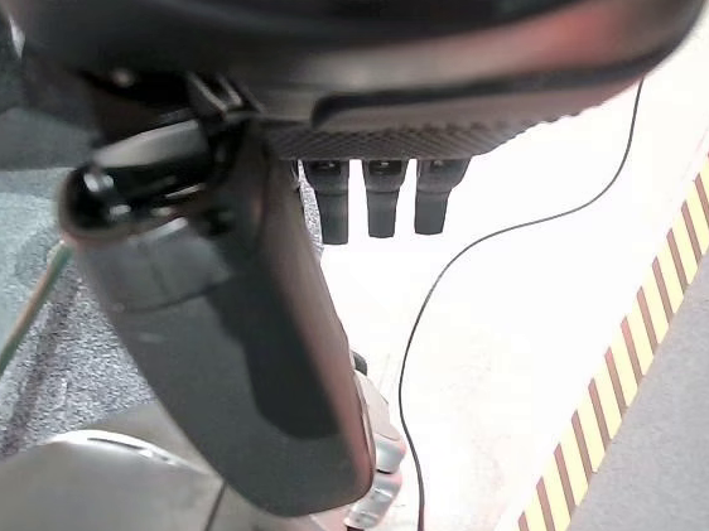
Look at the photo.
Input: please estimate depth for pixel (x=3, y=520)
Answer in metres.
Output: 0.087 metres
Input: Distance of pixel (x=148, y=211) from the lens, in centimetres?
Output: 5.5 centimetres
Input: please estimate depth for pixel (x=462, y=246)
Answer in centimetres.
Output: 73.9 centimetres
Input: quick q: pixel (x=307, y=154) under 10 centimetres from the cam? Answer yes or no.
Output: Yes
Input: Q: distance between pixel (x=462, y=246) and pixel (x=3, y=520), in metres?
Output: 0.721 metres
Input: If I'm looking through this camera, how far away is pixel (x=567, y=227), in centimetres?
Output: 76.4 centimetres
